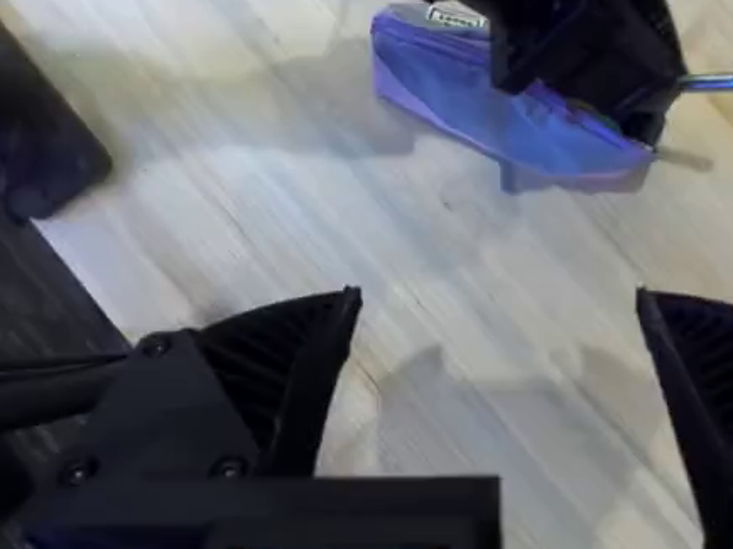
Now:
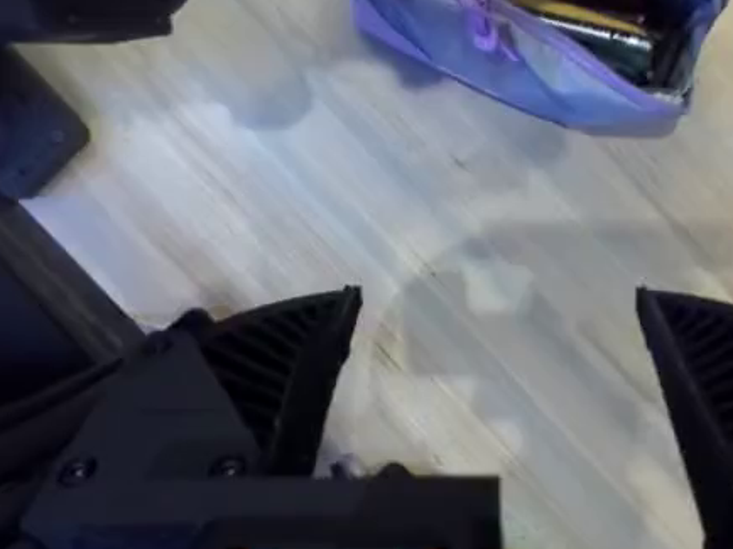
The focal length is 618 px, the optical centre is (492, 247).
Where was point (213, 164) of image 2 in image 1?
[225, 197]
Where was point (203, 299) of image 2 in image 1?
[199, 320]
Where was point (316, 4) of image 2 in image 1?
[332, 68]
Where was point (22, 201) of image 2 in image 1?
[36, 222]
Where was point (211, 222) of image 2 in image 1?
[217, 249]
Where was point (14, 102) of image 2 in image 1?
[47, 132]
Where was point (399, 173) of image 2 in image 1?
[394, 212]
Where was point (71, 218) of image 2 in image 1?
[82, 240]
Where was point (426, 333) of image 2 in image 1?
[410, 359]
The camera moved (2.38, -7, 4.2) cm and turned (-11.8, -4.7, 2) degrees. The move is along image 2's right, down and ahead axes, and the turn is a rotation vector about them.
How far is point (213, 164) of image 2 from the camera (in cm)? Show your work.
Same point in image 1: (225, 197)
Lens distortion: small
Corrected for the turn = (225, 197) rotated by (11.8, 4.7, -2) degrees = (271, 77)
Parallax in y = 77 - 164 = -87 px
Pixels from centre = 77 - 247 = -170 px
Depth = (focal length * move down - pixels from centre * move ahead) / parallax = (618 * (-7) - (-170) * 4.2) / (-87) = (-4326 - (-714)) / (-87) = -3612 / (-87) = 41.5 cm
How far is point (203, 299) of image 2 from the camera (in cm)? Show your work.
Same point in image 1: (199, 320)
Lens distortion: small
Corrected for the turn = (199, 320) rotated by (11.8, 4.7, -2) degrees = (261, 201)
Parallax in y = 201 - 299 = -98 px
Pixels from centre = 201 - 247 = -46 px
Depth = (focal length * move down - pixels from centre * move ahead) / parallax = (618 * (-7) - (-46) * 4.2) / (-98) = (-4326 - (-193.2)) / (-98) = -4132.8 / (-98) = 42.2 cm
